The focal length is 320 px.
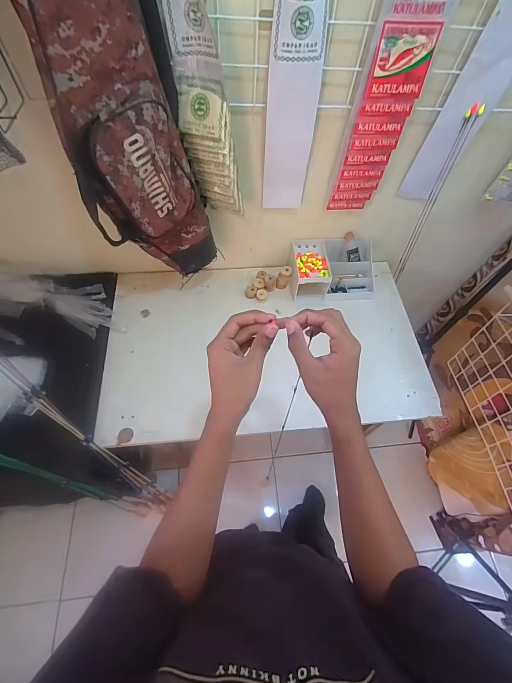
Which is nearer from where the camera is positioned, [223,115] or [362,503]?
[362,503]

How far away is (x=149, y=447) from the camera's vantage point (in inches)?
38.14

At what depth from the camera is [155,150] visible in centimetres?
54.1

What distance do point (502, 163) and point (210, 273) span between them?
0.764m

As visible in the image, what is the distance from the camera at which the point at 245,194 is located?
2.531 ft

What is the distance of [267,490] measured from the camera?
1295 mm

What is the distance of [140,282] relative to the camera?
924 mm

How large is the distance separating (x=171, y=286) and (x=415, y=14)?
29.21 inches

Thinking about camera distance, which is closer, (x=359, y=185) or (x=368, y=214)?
(x=359, y=185)

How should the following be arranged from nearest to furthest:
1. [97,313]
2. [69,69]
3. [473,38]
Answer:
[69,69], [473,38], [97,313]

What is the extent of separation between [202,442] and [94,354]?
1.839ft

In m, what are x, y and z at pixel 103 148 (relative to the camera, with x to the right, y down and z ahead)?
(-0.232, -0.294, 0.494)

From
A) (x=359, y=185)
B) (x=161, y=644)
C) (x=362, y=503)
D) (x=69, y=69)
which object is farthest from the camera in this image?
(x=359, y=185)

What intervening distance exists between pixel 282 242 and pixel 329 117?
0.312 m

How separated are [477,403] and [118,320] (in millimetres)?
1090

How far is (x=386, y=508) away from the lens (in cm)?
35.4

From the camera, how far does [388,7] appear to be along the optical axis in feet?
1.585

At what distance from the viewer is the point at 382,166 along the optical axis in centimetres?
69.7

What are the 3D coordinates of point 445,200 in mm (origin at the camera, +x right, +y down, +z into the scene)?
(505, -374, 844)

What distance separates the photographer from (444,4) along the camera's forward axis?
48.6 cm

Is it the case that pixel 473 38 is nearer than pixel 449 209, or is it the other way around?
pixel 473 38

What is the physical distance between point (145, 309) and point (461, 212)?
88.1 cm

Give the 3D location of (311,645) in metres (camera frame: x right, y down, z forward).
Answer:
(0.046, 0.252, 0.261)
